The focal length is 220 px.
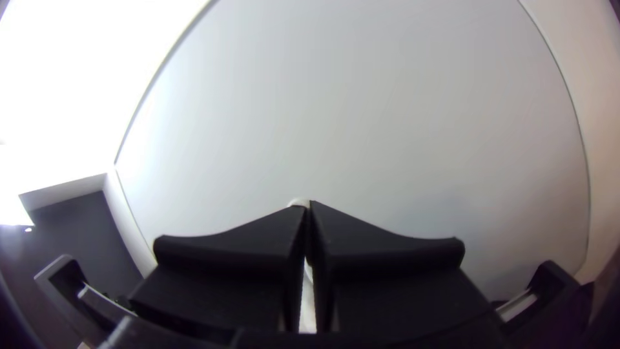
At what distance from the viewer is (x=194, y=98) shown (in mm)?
623

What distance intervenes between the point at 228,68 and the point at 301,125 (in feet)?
0.91

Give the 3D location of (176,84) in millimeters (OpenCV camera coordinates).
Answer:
(-464, -219, 647)

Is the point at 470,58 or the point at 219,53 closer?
the point at 470,58

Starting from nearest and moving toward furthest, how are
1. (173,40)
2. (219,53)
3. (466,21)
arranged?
(466,21), (219,53), (173,40)

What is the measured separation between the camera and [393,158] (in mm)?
460

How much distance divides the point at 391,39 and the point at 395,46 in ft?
0.07

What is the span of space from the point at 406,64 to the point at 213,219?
69.8 cm

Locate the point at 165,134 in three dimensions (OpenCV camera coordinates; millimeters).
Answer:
(-527, -51, 683)

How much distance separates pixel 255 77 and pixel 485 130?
22.86 inches

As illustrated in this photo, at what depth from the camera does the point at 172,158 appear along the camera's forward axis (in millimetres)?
678

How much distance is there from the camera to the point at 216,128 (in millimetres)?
601

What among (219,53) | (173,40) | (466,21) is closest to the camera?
(466,21)

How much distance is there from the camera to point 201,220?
661mm

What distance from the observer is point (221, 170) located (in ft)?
2.00

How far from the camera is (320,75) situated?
0.49 metres

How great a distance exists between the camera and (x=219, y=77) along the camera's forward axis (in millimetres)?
585

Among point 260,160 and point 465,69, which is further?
point 260,160

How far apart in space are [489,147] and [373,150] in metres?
0.29

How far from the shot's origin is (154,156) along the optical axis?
2.359 feet

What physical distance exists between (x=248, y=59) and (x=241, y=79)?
0.06 metres

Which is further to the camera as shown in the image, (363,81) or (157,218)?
(157,218)

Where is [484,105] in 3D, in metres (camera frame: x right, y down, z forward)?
(0.394, -0.098, 0.381)
